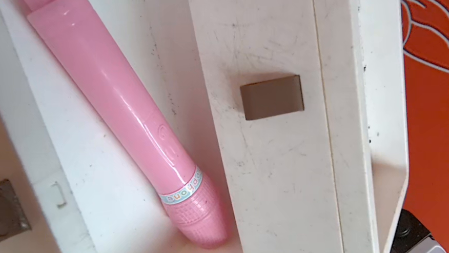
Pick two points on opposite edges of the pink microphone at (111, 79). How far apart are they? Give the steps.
True span ~ 3.3 cm
Edge pixels: (85, 98), (130, 66)
Span in the image = sqrt((130 - 85)**2 + (98 - 66)**2) = 55 px
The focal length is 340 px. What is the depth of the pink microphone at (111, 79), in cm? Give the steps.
Distance from the camera = focal length * true span / span in the image = 340 * 3.3 / 55 = 20.4 cm
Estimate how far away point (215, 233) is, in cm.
28.0
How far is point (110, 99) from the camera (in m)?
0.21
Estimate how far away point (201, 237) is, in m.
0.28
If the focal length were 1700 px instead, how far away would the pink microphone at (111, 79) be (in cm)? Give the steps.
Distance from the camera = focal length * true span / span in the image = 1700 * 3.3 / 55 = 102.0 cm
